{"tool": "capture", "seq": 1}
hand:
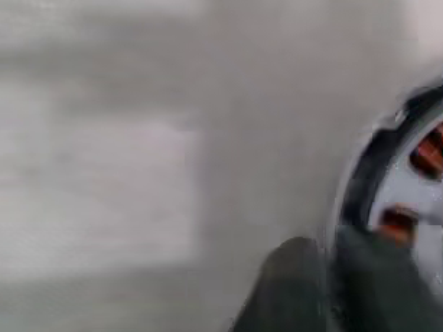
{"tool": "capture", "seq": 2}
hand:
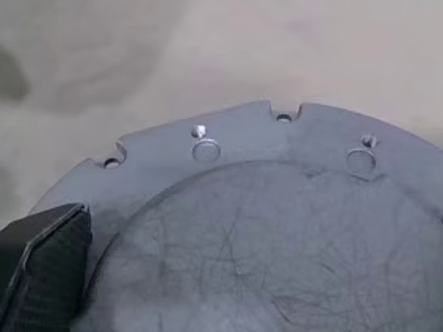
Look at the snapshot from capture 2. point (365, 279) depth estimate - 0.09 m
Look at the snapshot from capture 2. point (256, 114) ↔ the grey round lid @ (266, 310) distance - 0.04 m
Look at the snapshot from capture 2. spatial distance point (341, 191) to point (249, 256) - 0.02 m
